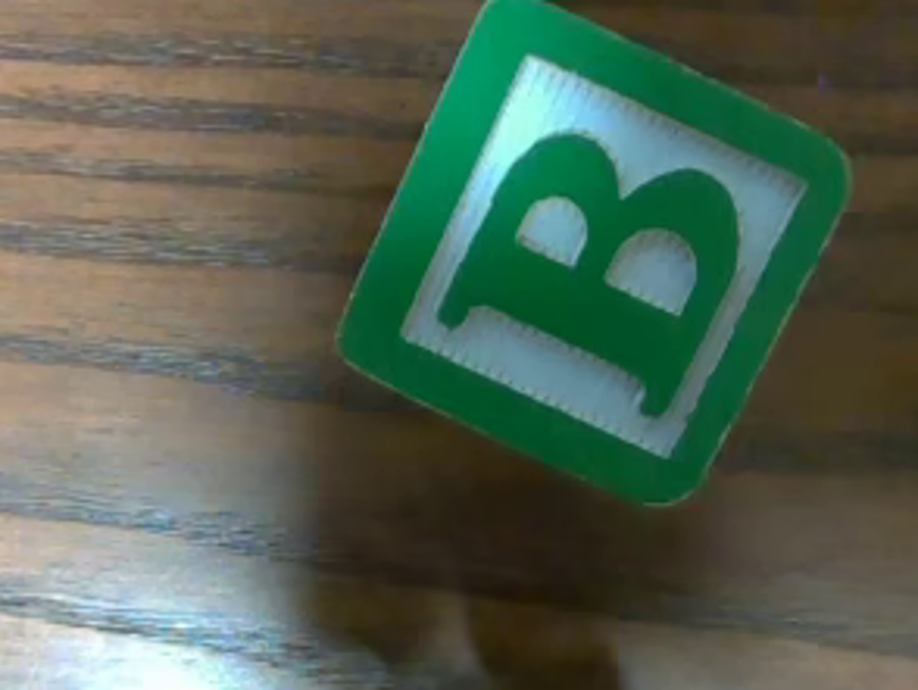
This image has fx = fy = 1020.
**Would the green block go between two walls 0.054 m apart? Write 1 for yes and 0 for no.**
1

